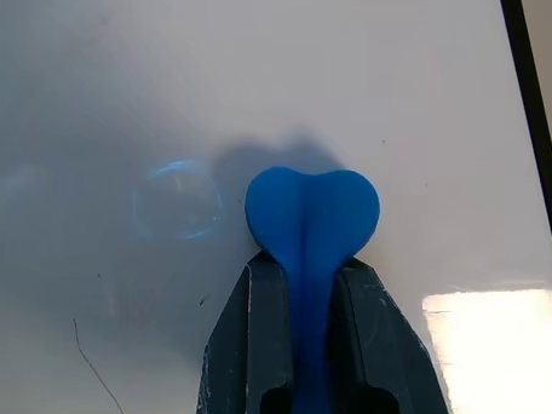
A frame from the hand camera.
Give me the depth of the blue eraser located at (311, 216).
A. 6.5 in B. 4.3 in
B
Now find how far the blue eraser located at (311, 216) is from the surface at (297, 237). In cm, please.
0.6 cm
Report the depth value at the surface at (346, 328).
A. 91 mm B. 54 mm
A
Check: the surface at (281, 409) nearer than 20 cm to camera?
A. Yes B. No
A
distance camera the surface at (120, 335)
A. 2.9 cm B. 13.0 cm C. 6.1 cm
B
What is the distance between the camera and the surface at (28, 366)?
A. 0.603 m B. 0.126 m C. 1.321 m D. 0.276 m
B
